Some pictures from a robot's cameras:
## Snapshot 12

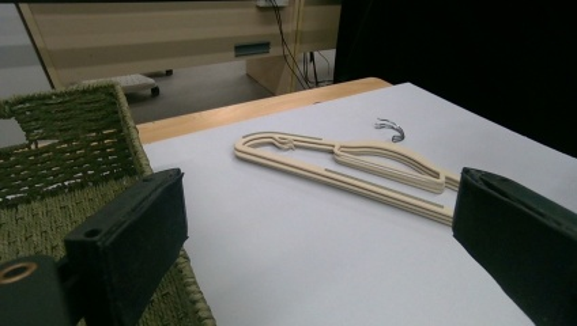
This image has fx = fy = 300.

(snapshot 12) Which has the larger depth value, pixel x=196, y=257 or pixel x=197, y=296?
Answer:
Pixel x=196, y=257.
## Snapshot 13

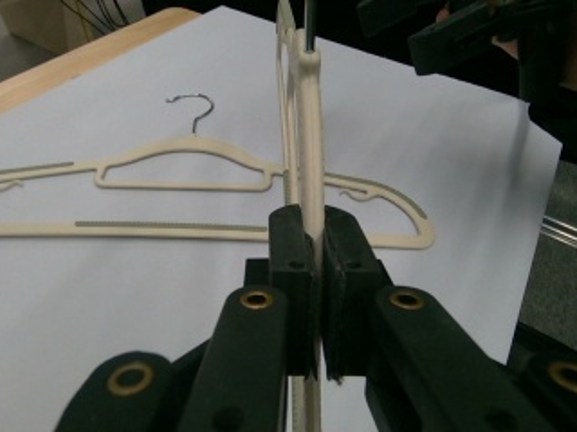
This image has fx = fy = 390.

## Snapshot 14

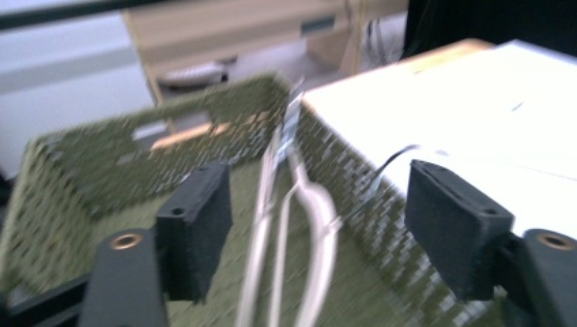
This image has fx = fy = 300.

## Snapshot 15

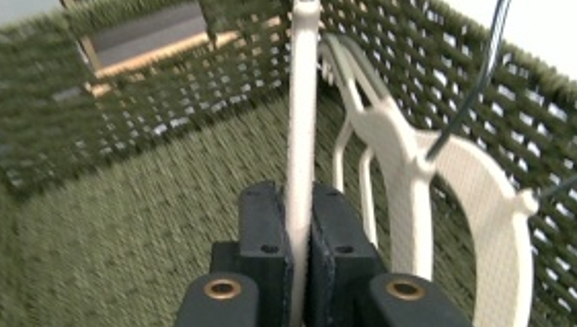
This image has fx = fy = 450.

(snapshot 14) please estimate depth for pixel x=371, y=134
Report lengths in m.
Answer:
0.448 meters.
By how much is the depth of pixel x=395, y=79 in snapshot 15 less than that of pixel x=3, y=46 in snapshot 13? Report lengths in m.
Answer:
1.388 meters.
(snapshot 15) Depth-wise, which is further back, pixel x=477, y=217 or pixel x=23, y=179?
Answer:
Pixel x=23, y=179.
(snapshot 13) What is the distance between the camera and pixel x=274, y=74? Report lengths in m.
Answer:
0.475 meters.
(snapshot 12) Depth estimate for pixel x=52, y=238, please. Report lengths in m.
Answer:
0.282 meters.
